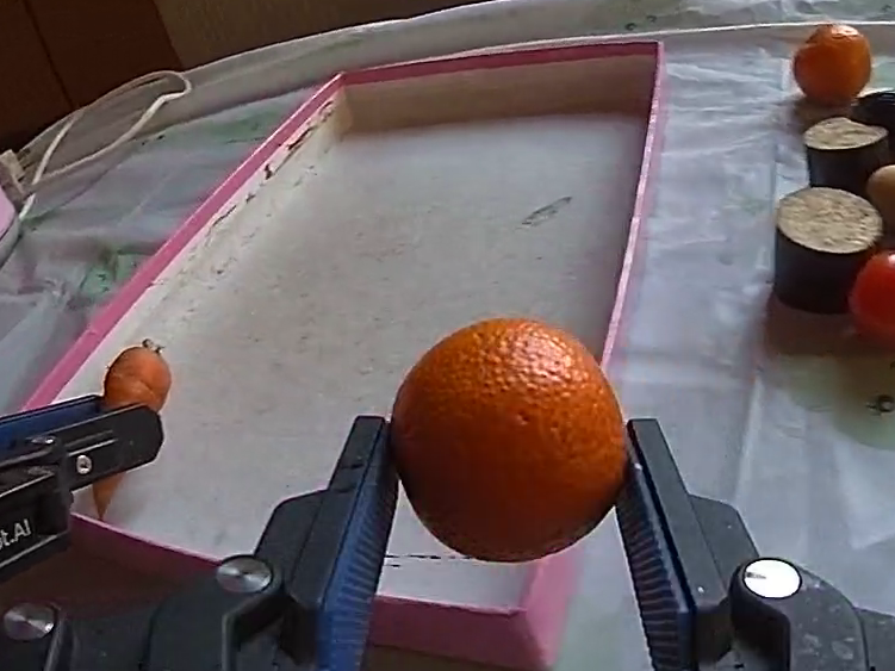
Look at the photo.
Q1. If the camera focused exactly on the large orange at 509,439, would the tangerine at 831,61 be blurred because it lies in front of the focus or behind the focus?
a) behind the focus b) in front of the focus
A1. a

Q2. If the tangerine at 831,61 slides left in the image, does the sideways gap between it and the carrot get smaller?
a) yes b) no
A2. a

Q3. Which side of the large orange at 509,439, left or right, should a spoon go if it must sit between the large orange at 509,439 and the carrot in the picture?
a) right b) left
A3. b

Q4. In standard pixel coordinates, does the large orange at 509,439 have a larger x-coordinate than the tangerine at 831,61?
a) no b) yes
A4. a

